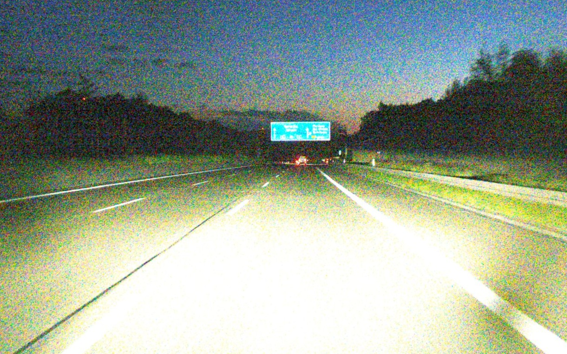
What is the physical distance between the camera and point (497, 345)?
6200 millimetres

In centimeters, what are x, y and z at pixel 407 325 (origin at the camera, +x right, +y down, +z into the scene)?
(114, 129, 686)

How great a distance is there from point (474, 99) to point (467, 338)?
101 feet

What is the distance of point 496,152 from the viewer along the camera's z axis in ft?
105

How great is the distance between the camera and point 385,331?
6668 mm

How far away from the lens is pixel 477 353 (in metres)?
5.97

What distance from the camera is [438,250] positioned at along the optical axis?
41.0 ft

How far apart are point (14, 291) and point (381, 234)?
8180 millimetres

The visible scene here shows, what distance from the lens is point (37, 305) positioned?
767 centimetres

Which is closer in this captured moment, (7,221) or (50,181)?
(7,221)

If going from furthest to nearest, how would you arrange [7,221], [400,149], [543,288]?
[400,149]
[7,221]
[543,288]

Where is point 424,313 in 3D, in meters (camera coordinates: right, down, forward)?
(1.39, 1.29, 7.40)

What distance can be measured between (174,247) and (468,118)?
2741 cm

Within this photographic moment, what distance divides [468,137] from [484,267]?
27.7 meters

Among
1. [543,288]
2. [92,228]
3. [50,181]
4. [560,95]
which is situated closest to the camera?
[543,288]

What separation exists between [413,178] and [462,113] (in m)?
4.89

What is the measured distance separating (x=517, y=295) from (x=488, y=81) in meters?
30.8

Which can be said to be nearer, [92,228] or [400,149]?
[92,228]

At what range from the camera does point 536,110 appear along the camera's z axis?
26365 millimetres

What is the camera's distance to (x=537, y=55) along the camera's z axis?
41808 mm

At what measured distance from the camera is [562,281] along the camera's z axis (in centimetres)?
939

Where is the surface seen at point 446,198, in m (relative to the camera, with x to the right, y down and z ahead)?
(5.81, 0.74, 26.59)
